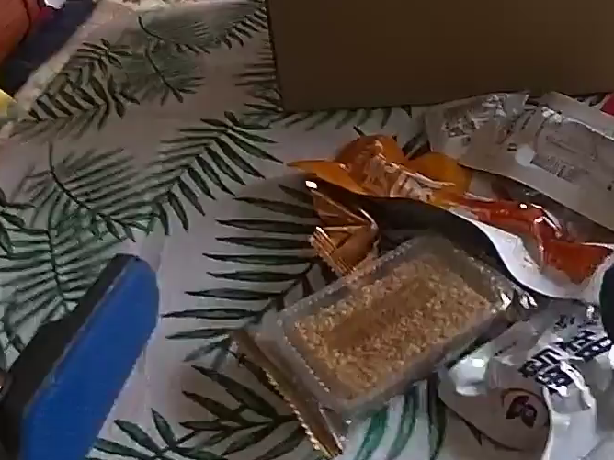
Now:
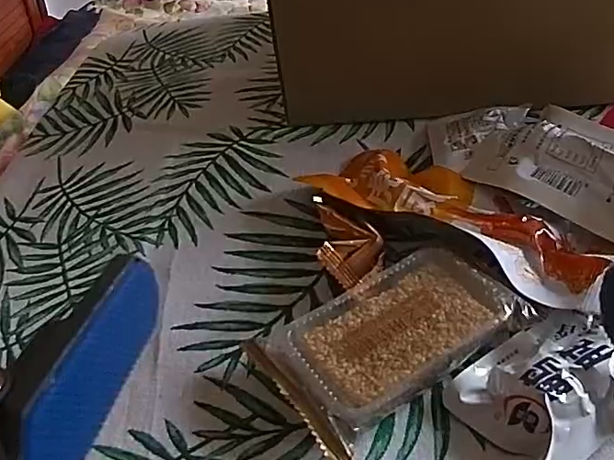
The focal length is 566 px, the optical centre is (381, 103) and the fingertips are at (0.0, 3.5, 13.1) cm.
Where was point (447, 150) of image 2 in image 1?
[444, 136]
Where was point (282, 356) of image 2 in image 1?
[273, 346]
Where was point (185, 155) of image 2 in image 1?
[178, 140]
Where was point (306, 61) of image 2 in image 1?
[303, 46]
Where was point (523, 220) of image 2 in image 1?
[522, 208]
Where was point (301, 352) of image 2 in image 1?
[291, 341]
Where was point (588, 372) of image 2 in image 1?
[589, 364]
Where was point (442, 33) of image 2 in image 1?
[440, 17]
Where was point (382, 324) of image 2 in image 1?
[376, 313]
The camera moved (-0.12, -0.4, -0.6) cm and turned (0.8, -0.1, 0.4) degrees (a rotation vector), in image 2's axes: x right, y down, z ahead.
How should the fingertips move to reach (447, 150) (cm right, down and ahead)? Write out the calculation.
Match in image 1: (444, 136)
Lens distortion: small
Corrected for the turn = (444, 136) rotated by (-0.8, 0.1, -0.4) degrees = (445, 143)
Parallax in y = 143 - 150 = -7 px, too small to triangulate
Estimated depth ~ 30.3 cm
Right of the camera = (x - centre x) * depth / focal length = (447 - 381) * 30.3 / 566 = 3.5 cm
Down from the camera = (y - centre y) * depth / focal length = (150 - 103) * 30.3 / 566 = 2.5 cm
From the fingertips = (right, down, depth) - fingertips = (3.5, 2.5, 30.3) - (0.0, 3.5, 13.1) = (3.5, -1.0, 17.2) cm
Between the fingers? no
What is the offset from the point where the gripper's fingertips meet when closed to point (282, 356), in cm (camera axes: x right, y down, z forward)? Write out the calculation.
Match in image 1: (273, 346)
Lens distortion: too large to triangulate
Estimated depth ~ 18.6 cm
Right of the camera ~ -3.5 cm
Down from the camera ~ 9.1 cm
From the fingertips = (right, down, depth) - fingertips = (-3.5, 9.1, 18.6) - (0.0, 3.5, 13.1) = (-3.5, 5.6, 5.5) cm
Between the fingers? no
